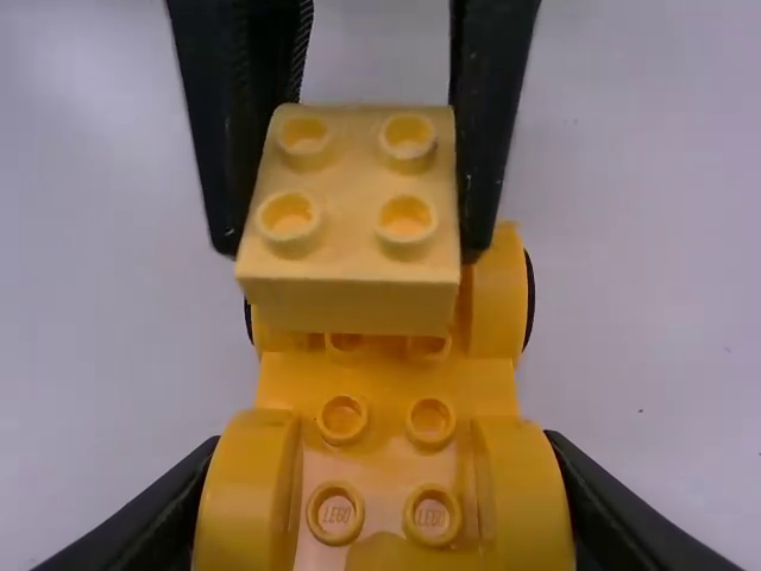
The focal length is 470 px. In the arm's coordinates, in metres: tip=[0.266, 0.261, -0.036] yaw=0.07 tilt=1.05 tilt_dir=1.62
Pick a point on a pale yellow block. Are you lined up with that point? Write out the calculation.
Pale yellow block: pixel (350, 244)
Spot straight below the gripper: (385, 462)
Gap right in the image: about -0.006 m
Gap up in the image: about 0.019 m
Image right, in the arm's axes = (cos(yaw), sin(yaw)) = (cos(0.07), sin(0.07)) = (0.998, 0.070)
Image up, in the arm's axes = (-sin(yaw), cos(yaw)) = (-0.070, 0.998)
Move = gap right * image right + gap up * image up = -0.006 * (0.998, 0.070) + 0.019 * (-0.070, 0.998) = (-0.007, 0.019) m
New position = tip + move = (0.266, 0.261) + (-0.007, 0.019) = (0.259, 0.280) m
Length of the move = sqrt((-0.007)^2 + 0.019^2) = 0.02025 m
Lined up (within 0.02 m)? 0.02025 >= 0.02, so no
